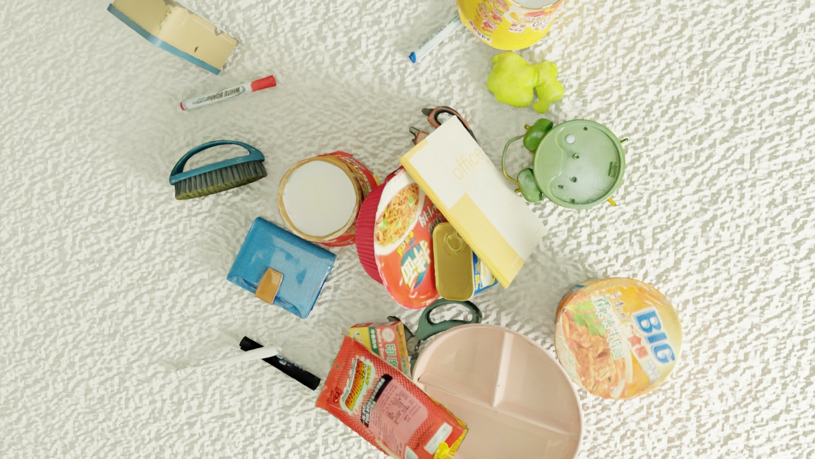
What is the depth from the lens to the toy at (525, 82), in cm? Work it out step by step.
Opposite edges: (488, 75), (563, 93)
True size across the line of sight ≈ 10.5 cm
Size in the image = sqrt((563 - 488)^2 + (93 - 75)^2) = 77 px
Focal length ≈ 580 px
Distance = focal length * true size / size in the image = 580 * 10.5 / 77 = 79.1 cm
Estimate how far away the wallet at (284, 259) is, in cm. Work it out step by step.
Opposite edges: (240, 248), (322, 288)
True size across the line of sight ≈ 13.2 cm
Size in the image = sqrt((322 - 240)^2 + (288 - 248)^2) = 91 px
Distance = focal length * true size / size in the image = 580 * 13.2 / 91 = 84.1 cm
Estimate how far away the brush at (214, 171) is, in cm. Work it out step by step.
Opposite edges: (169, 180), (262, 153)
True size across the line of sight ≈ 14.0 cm
Size in the image = sqrt((262 - 169)^2 + (180 - 153)^2) = 97 px
Distance = focal length * true size / size in the image = 580 * 14.0 / 97 = 83.7 cm
